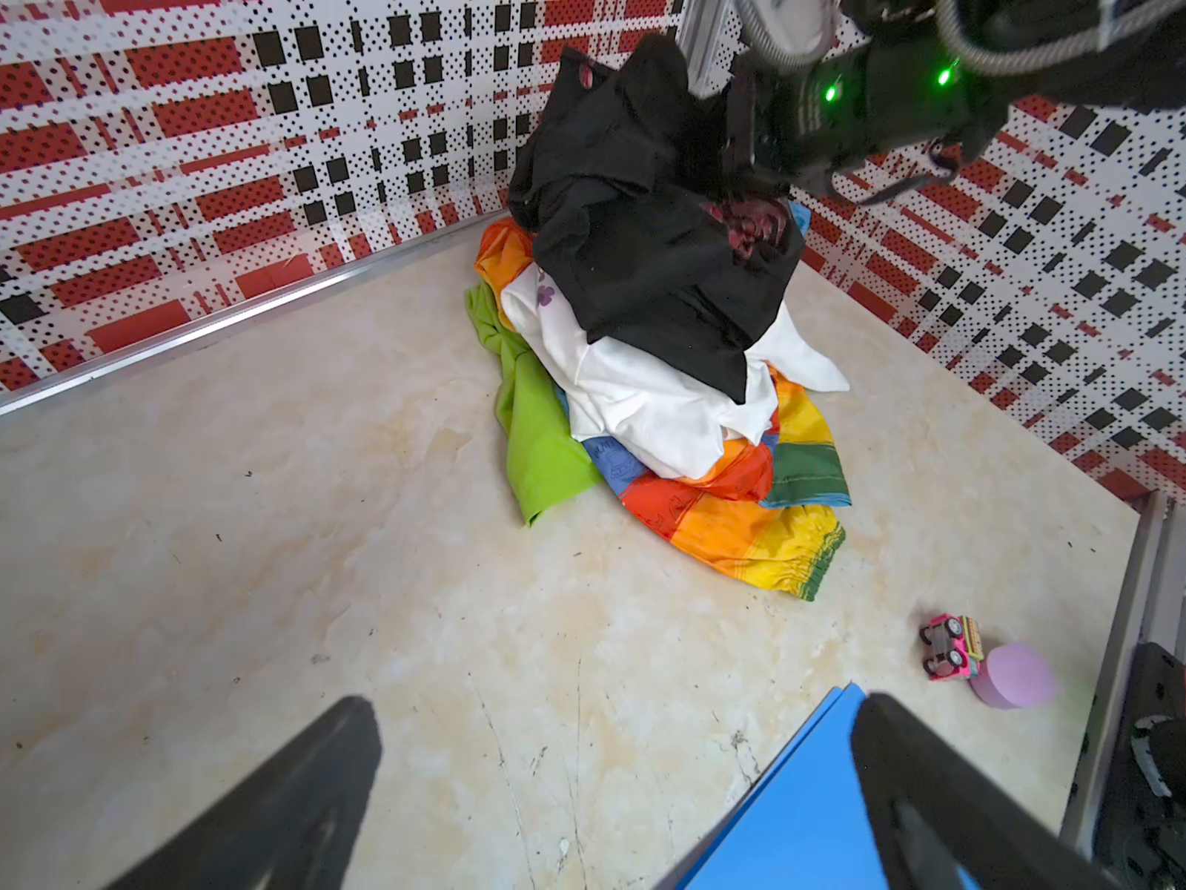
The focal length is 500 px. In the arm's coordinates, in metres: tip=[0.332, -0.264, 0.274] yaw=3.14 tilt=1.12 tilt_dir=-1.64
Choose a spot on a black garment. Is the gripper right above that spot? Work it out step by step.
Black garment: at (645, 270)
Where the gripper would land: (544, 810)
Gap right in the image: about 0.040 m
Gap up in the image: about 0.266 m
Image right, in the arm's axes = (cos(yaw), sin(yaw)) = (cos(3.14), sin(3.14)) = (-1.000, 0.002)
Image up, in the arm's axes = (-sin(yaw), cos(yaw)) = (-0.002, -1.000)
Move = gap right * image right + gap up * image up = 0.040 * (-1.000, 0.002) + 0.266 * (-0.002, -1.000) = (-0.041, -0.266) m
Goal = tip + move = (0.332, -0.264) + (-0.041, -0.266) = (0.291, -0.530) m
Distance to move = sqrt((-0.041)^2 + (-0.266)^2) = 0.269 m
Lined up (within 0.02 m)? 0.269 >= 0.02, so no
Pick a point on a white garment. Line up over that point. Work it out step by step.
White garment: at (636, 400)
Where the gripper would land: (544, 810)
Gap right in the image: about 0.048 m
Gap up in the image: about 0.234 m
Image right, in the arm's axes = (cos(yaw), sin(yaw)) = (cos(3.14), sin(3.14)) = (-1.000, 0.002)
Image up, in the arm's axes = (-sin(yaw), cos(yaw)) = (-0.002, -1.000)
Move = gap right * image right + gap up * image up = 0.048 * (-1.000, 0.002) + 0.234 * (-0.002, -1.000) = (-0.048, -0.234) m
Goal = tip + move = (0.332, -0.264) + (-0.048, -0.234) = (0.284, -0.498) m
Distance to move = sqrt((-0.048)^2 + (-0.234)^2) = 0.239 m
Already lined up (within 0.02 m)? 0.239 >= 0.02, so no
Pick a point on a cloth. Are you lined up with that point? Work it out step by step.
Cloth: at (774, 548)
Where the gripper would land: (544, 810)
Gap right in the image: about 0.176 m
Gap up in the image: about 0.164 m
Image right, in the arm's axes = (cos(yaw), sin(yaw)) = (cos(3.14), sin(3.14)) = (-1.000, 0.002)
Image up, in the arm's axes = (-sin(yaw), cos(yaw)) = (-0.002, -1.000)
Move = gap right * image right + gap up * image up = 0.176 * (-1.000, 0.002) + 0.164 * (-0.002, -1.000) = (-0.176, -0.164) m
Goal = tip + move = (0.332, -0.264) + (-0.176, -0.164) = (0.156, -0.428) m
Distance to move = sqrt((-0.176)^2 + (-0.164)^2) = 0.241 m
Lined up (within 0.02 m)? 0.241 >= 0.02, so no
